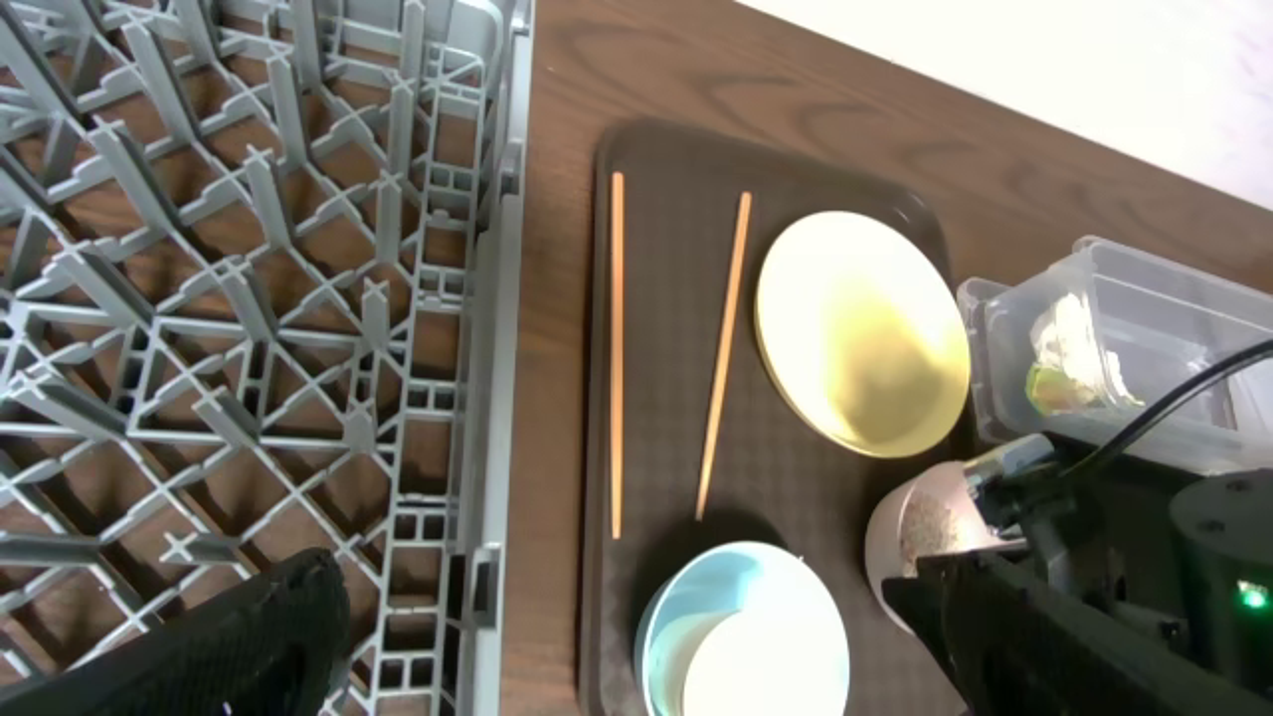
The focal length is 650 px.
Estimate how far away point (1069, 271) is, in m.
0.454
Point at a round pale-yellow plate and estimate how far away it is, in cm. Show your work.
Location: (860, 327)
Edges: (773, 246), (951, 424)
Size in pixels = √((951 - 773)² + (424 - 246)²) = 252 px
Real size ≈ 18.3 cm
Distance from the camera = focal length · real size / size in pixels = 650 · 18.3 / 252 = 47.2 cm
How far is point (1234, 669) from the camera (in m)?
0.212
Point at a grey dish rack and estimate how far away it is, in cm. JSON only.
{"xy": [241, 360], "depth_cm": 31.6}
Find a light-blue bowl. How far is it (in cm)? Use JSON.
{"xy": [748, 577], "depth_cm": 36.4}
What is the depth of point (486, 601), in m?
0.252
